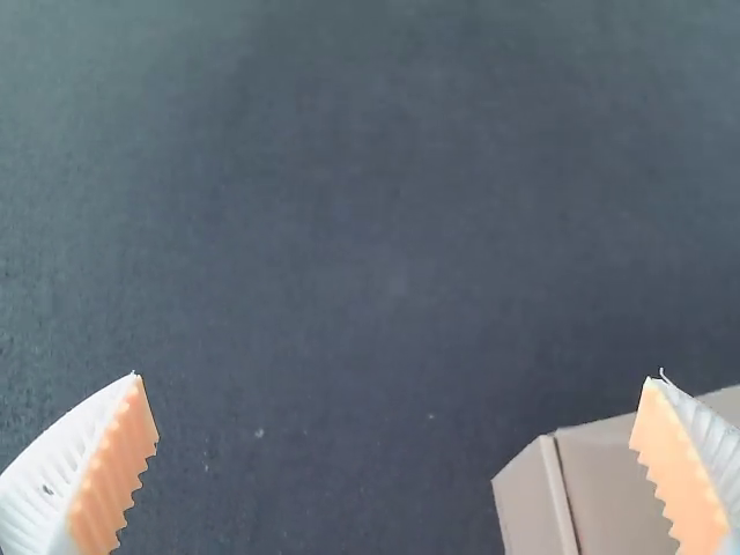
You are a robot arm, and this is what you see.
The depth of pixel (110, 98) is 43.7 centimeters.
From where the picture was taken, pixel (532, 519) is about 26.9 centimeters away.
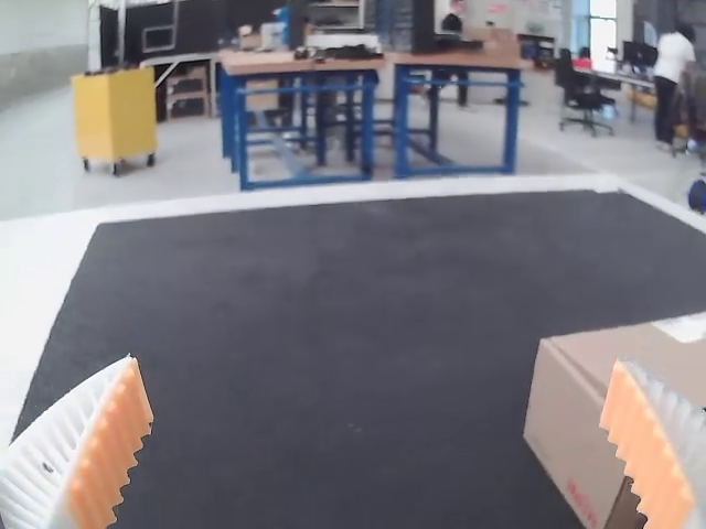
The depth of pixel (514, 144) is 370.8 centimeters.
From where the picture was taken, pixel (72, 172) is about 471.9 centimeters away.
